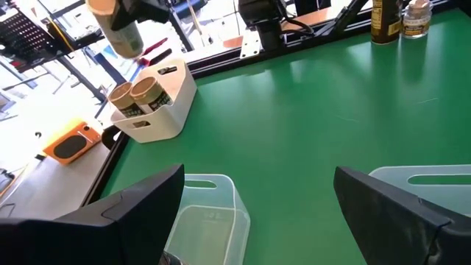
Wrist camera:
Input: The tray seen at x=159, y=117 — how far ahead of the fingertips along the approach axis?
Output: 0.351 m.
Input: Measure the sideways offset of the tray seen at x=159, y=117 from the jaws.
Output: 0.164 m left.
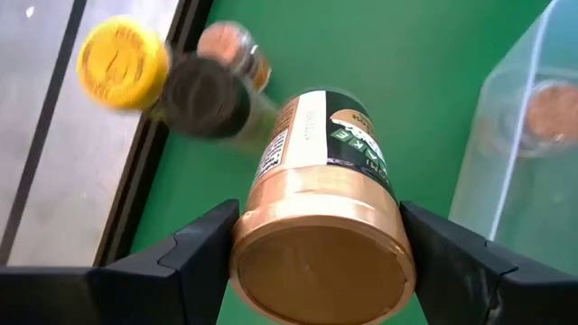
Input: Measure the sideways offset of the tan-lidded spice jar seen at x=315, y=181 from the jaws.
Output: 0.003 m left.
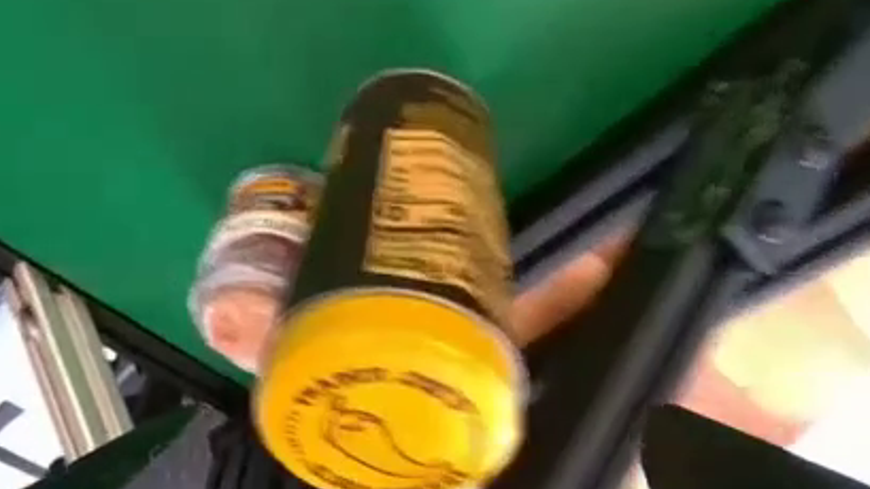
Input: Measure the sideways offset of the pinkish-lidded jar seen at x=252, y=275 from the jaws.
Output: 0.043 m left.
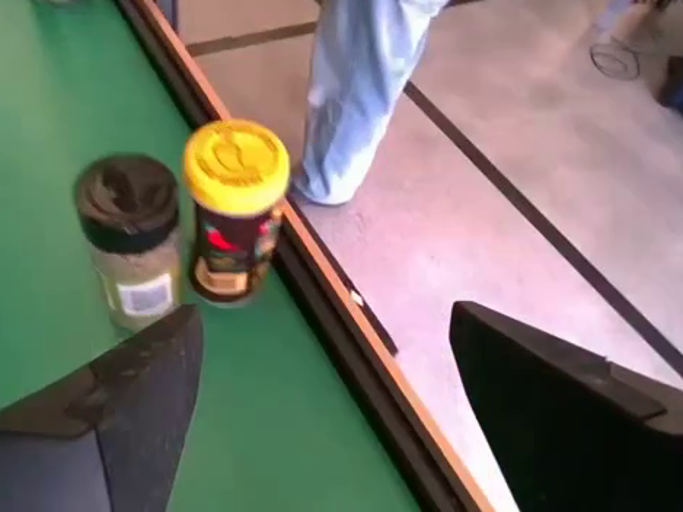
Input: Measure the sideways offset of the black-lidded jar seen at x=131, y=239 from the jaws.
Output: 0.073 m left.
